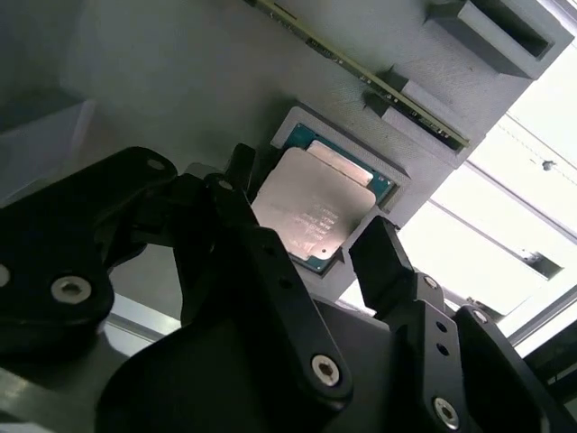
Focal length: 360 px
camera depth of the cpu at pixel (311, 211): 14.7 cm
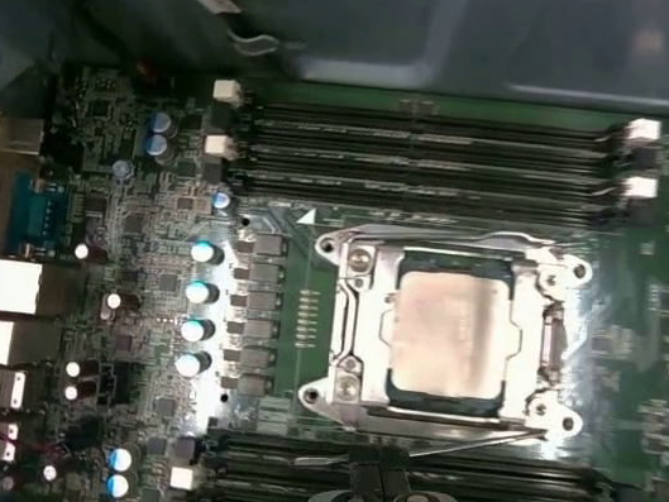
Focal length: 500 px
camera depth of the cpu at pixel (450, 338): 17.7 cm
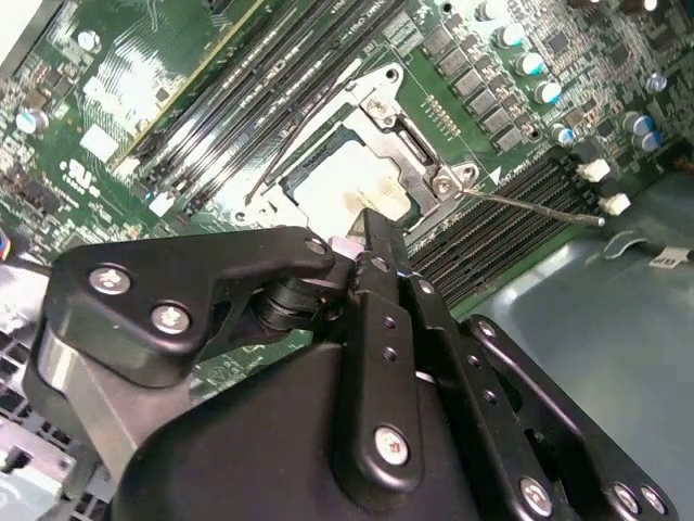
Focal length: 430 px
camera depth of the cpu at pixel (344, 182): 19.5 cm
